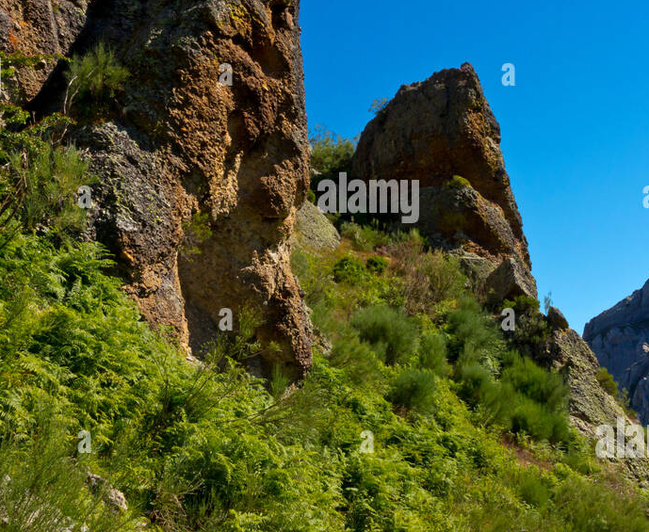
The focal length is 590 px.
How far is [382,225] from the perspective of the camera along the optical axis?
17037 mm

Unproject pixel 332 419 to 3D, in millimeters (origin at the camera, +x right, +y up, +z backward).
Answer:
(109, -1748, -6828)

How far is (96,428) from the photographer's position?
4.09m

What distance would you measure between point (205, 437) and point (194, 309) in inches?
115

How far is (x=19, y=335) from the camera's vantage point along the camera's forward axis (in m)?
4.01

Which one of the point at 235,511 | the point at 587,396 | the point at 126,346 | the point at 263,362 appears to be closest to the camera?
the point at 235,511

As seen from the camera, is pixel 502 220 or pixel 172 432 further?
pixel 502 220

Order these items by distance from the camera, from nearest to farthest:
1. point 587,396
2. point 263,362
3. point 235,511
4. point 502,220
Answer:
point 235,511, point 263,362, point 587,396, point 502,220

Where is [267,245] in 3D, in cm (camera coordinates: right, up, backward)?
(-76, 30, -816)

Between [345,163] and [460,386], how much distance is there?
12.1m

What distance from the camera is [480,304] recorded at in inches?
521

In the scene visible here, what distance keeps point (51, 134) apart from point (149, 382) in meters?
3.25

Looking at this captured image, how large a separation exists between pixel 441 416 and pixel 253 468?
15.9 feet

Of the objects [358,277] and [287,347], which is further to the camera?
[358,277]

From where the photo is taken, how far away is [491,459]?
8.38 m

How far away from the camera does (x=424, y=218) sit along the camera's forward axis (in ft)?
54.9

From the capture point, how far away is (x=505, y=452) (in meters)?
8.97

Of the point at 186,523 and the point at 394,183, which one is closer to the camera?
the point at 186,523

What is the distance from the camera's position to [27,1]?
711cm

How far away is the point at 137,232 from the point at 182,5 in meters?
3.28

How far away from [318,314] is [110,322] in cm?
496

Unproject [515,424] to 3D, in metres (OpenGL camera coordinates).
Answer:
(3.37, -2.76, -10.20)

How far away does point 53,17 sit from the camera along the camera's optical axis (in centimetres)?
742
